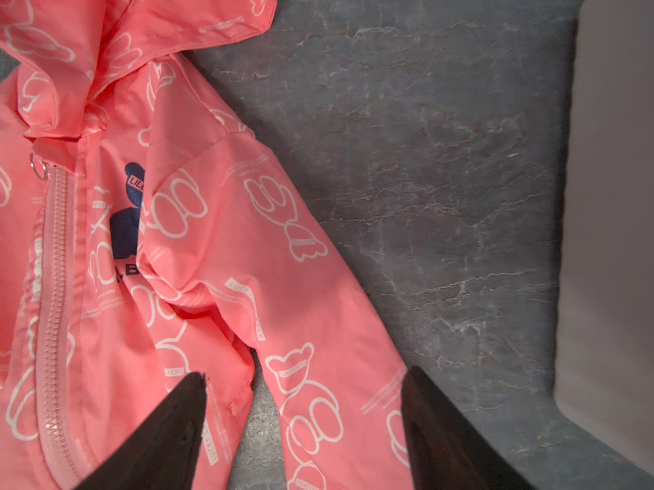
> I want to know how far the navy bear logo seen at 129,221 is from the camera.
18.4 cm
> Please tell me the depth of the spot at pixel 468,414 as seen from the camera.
22.5 cm
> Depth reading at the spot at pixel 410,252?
23.0 cm
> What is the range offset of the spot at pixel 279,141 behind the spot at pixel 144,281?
5.5 cm
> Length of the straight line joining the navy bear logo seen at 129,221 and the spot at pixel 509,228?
29.3 cm
